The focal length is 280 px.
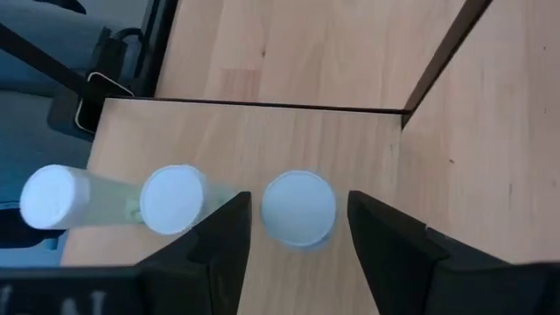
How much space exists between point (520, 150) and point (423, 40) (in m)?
0.10

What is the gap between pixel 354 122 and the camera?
0.535ft

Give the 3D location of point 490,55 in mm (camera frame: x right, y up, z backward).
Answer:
(151, 73, -201)

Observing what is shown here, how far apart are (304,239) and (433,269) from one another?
0.133 feet

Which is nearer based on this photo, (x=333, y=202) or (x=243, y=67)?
(x=333, y=202)

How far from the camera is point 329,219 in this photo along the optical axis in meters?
0.09

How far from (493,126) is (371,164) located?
10.3cm

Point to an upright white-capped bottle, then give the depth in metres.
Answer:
[298, 208], 0.095 metres

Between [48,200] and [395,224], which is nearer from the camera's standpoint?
[395,224]

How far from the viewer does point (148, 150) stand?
0.18m

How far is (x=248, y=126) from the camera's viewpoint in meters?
0.17

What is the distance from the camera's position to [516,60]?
196 mm

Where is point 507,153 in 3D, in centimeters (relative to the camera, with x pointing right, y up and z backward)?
(15.0, 0.3, -18.5)

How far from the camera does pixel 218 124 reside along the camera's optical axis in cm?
18.0

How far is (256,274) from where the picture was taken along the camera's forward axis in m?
0.15

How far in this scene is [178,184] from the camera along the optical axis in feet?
0.35

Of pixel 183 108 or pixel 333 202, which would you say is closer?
pixel 333 202

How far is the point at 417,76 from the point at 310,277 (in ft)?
0.53
